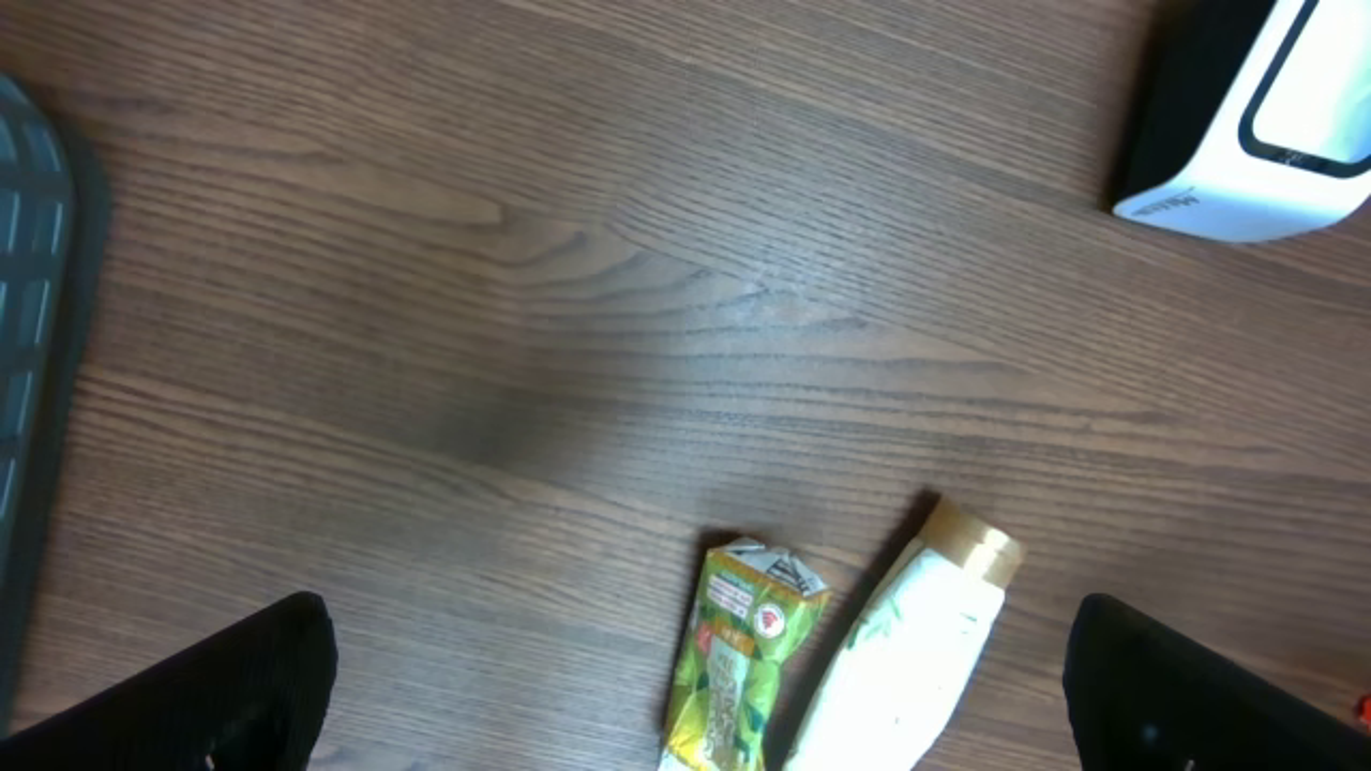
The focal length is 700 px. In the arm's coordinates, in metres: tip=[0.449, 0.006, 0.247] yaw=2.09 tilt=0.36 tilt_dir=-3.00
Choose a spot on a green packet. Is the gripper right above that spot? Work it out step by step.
Green packet: pixel (759, 596)
Spot straight below the gripper: (615, 395)
Offset right in the image: about 0.062 m
Offset up in the image: about -0.086 m
Image right, in the arm's axes = (cos(yaw), sin(yaw)) = (cos(2.09), sin(2.09)) = (-0.496, 0.868)
Image up, in the arm's axes = (-sin(yaw), cos(yaw)) = (-0.868, -0.496)
Move = offset right * image right + offset up * image up = 0.062 * (-0.496, 0.868) + (-0.086) * (-0.868, -0.496) = (0.044, 0.096) m
New position = tip + move = (0.449, 0.006) + (0.044, 0.096) = (0.493, 0.102) m
Length of the move = sqrt(0.044^2 + 0.096^2) = 0.106 m
Lined up (within 0.02 m)? 0.106 >= 0.02, so no
